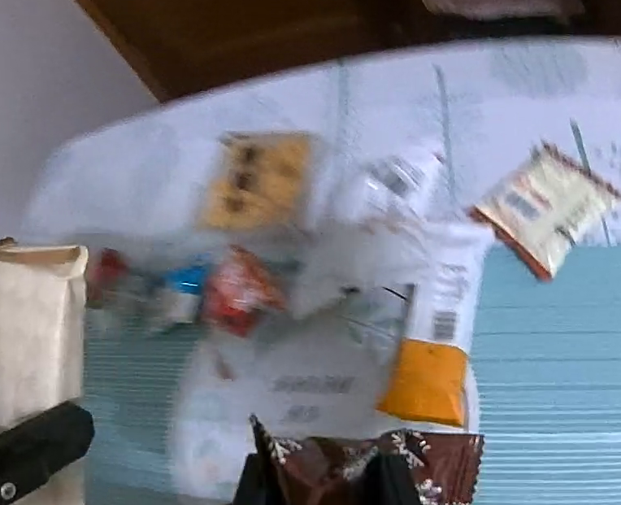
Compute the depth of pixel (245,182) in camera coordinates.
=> Around 0.378 metres.
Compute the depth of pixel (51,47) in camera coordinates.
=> Around 1.147 metres.
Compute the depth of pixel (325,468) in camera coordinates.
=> Around 0.108 metres.
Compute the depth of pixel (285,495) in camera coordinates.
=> Around 0.103 metres.
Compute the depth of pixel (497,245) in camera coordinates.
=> Around 0.321 metres.
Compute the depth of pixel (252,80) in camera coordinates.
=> Around 1.551 metres.
